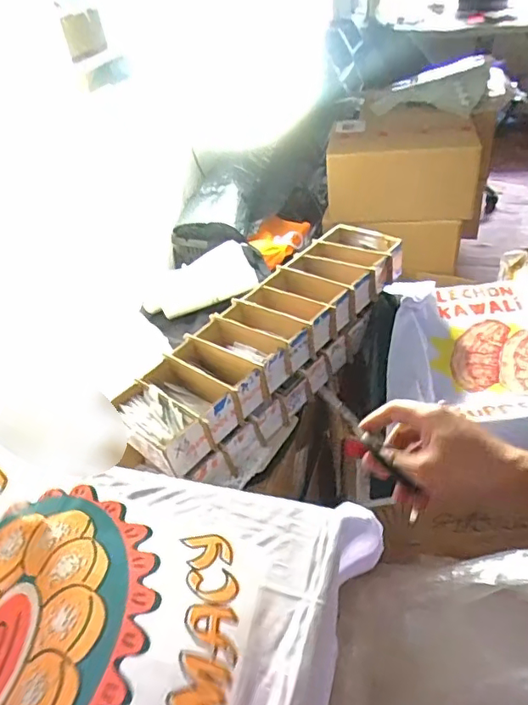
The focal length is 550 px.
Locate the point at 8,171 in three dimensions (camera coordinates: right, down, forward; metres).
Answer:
(-0.737, -0.524, 1.577)

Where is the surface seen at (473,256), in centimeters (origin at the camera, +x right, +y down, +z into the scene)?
(86.0, -39.6, 224.3)

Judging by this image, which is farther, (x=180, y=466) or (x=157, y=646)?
(x=180, y=466)

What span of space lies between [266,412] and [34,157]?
1.145 m

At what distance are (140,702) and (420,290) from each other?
0.910 metres

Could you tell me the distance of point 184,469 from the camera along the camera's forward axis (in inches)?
31.77

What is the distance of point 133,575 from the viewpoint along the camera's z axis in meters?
0.471

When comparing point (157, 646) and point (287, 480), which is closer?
point (157, 646)

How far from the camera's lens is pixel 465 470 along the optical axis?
16.91 inches

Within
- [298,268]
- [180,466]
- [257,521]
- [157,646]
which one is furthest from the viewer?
[298,268]

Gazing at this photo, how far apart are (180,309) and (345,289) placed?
0.575 metres

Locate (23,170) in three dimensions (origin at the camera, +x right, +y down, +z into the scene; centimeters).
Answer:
(-69.5, -52.6, 157.6)

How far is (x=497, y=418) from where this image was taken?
2.910 feet

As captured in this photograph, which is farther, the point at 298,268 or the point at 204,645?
the point at 298,268

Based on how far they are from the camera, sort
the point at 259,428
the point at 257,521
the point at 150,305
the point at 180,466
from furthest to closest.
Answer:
the point at 150,305 > the point at 259,428 > the point at 180,466 > the point at 257,521

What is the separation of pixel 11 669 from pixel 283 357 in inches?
22.07

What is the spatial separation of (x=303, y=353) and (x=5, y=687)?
24.73 inches

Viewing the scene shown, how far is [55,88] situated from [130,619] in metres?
1.558

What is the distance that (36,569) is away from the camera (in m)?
0.470

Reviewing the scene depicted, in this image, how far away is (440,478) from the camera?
440mm

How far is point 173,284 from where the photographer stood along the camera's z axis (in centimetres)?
142.9

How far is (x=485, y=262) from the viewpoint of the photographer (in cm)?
222.0

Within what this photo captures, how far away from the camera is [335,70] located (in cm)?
261.5
